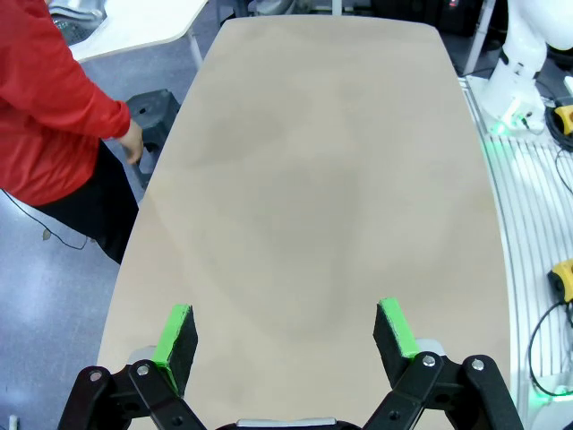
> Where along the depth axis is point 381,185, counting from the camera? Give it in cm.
50.0 cm
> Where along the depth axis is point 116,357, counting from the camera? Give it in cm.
40.3 cm
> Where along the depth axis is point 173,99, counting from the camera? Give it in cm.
140.6 cm
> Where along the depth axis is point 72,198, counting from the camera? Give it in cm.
65.4 cm
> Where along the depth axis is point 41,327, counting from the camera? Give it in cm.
133.2 cm
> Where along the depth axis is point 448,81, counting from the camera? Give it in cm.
61.1 cm
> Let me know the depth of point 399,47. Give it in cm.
68.0 cm
